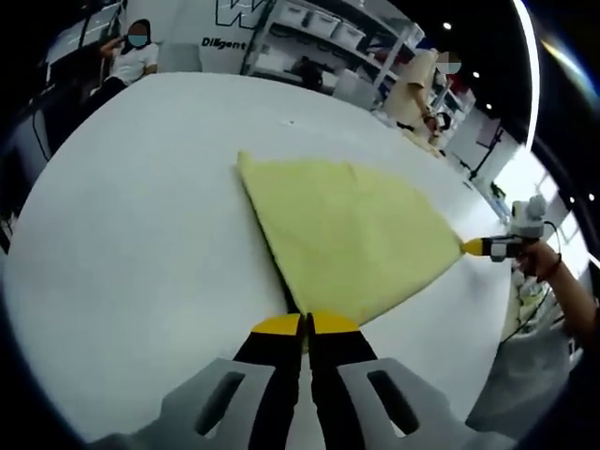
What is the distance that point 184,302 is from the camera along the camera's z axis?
10.9cm

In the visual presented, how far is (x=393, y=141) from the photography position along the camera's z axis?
26.79 inches

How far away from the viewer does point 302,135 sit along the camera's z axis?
0.353 meters

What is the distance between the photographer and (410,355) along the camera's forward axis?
0.435 ft

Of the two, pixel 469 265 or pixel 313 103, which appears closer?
pixel 469 265

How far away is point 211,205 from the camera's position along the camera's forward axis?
0.171m

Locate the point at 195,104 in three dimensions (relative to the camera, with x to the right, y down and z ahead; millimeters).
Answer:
(-230, -253, 316)

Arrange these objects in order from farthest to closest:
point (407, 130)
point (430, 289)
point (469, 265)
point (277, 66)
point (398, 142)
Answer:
1. point (277, 66)
2. point (407, 130)
3. point (398, 142)
4. point (469, 265)
5. point (430, 289)

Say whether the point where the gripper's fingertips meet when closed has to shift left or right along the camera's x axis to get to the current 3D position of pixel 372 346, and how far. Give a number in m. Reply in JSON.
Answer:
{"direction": "right", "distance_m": 0.056}

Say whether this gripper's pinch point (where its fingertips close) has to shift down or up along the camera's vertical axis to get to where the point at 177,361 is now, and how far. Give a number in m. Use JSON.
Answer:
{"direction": "down", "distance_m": 0.033}

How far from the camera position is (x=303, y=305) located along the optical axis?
128 mm

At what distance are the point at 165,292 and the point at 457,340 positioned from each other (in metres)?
0.306

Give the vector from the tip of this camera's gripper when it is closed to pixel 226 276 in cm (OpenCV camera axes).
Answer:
(-5.5, -1.3, 1.0)

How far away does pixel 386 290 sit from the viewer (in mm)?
163

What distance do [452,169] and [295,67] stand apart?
1997 mm

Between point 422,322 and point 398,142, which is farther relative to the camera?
point 398,142

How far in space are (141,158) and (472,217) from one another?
34.24 inches

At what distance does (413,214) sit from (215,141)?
31.6 cm

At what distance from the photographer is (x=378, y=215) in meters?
0.234

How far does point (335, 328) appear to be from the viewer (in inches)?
3.54

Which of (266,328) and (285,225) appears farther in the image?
(285,225)

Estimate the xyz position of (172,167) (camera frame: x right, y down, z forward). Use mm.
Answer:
(-149, -65, 182)

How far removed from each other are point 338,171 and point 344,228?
0.125 meters

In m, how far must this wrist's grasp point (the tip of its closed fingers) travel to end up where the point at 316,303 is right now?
0.013

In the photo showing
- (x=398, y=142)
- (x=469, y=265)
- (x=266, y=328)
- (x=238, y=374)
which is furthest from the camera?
(x=398, y=142)

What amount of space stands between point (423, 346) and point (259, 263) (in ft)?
0.578

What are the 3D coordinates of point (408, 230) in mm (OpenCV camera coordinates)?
(137, 7, 240)
